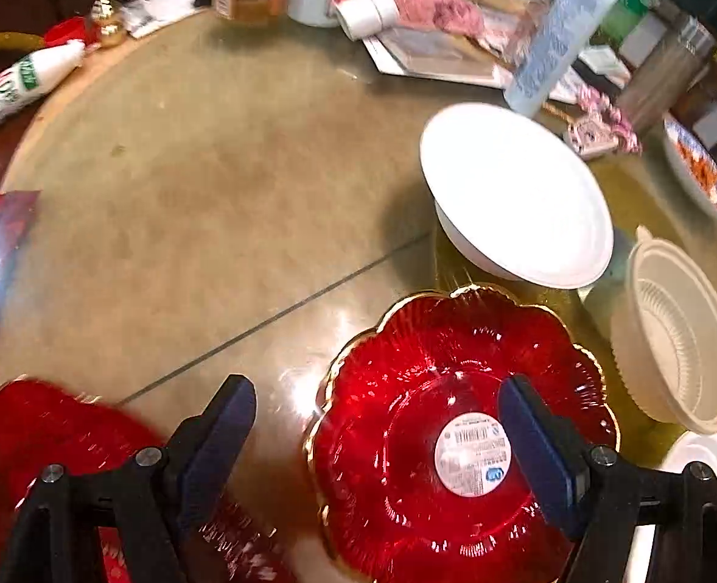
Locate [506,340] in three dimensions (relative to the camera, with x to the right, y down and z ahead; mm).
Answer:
(76, 26, 184)

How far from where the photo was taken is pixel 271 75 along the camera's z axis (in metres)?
0.28

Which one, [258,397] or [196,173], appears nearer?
[258,397]

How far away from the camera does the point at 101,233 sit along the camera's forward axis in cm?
20.4

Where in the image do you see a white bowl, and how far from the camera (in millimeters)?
(516, 196), 211 millimeters

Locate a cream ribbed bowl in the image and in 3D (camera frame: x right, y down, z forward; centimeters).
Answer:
(677,341), at (26.0, 4.4, 22.3)

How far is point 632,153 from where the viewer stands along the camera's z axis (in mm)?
328

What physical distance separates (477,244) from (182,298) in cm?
16.4

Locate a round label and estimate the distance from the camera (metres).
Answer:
[465,457], 0.167 metres

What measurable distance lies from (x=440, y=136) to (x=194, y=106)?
0.655ft

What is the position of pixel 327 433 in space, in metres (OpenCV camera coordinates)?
(-0.013, 0.056, 0.142)

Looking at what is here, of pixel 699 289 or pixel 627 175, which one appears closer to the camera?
pixel 699 289

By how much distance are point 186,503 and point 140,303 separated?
0.539 ft

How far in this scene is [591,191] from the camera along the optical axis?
20.6 cm

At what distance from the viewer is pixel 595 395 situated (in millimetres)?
166

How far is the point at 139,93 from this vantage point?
0.829 ft

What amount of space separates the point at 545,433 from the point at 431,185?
131mm

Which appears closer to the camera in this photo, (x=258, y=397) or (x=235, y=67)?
(x=258, y=397)

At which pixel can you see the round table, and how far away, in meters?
[199,196], 0.229 meters

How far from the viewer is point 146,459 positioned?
0.230ft

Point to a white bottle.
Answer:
[20, 85]

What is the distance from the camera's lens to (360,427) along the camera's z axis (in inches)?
6.02
